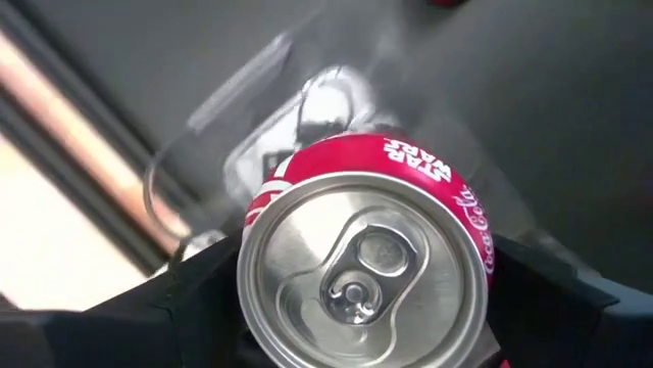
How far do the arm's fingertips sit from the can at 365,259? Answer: Around 4.6 centimetres to the can at 365,259.
